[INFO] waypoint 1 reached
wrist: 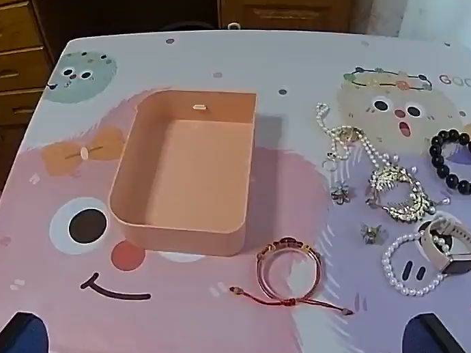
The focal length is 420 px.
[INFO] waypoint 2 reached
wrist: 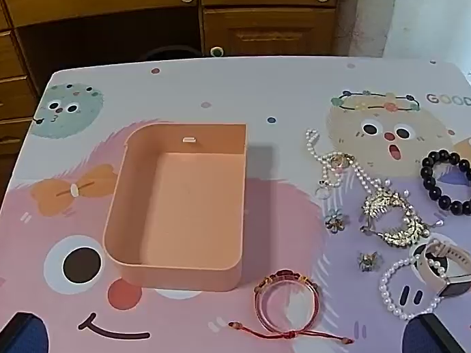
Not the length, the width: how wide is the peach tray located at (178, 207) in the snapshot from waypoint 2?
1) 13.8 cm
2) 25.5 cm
1) 13.8 cm

